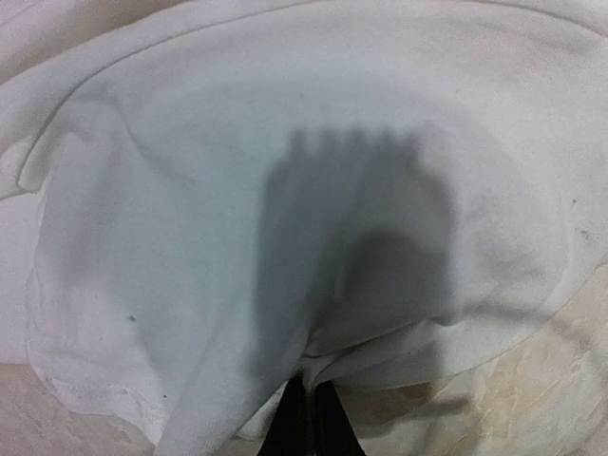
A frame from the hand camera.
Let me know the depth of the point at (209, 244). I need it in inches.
around 3.3 in
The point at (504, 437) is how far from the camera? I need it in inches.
around 3.7 in
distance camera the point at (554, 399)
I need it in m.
around 0.095 m
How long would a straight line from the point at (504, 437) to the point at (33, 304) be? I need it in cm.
around 18.7 cm
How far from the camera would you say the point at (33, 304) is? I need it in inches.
around 3.3 in
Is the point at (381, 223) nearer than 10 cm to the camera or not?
yes
